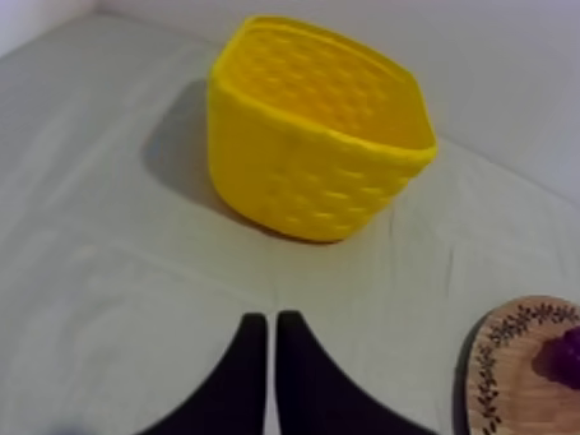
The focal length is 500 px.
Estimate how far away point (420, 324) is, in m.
0.401
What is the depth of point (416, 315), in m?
0.408
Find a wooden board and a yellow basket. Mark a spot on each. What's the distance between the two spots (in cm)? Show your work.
Wooden board: pixel (530, 413), depth ≈ 35.0 cm
Yellow basket: pixel (323, 143), depth ≈ 34.1 cm
Difference across the image ≈ 27.9 cm
Depth difference = 35.0 - 34.1 = 0.9 cm
Total distance = √(difference across the image² + depth difference²) = √(27.9² + 0.9²) = 27.9 cm
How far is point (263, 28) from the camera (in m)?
0.479
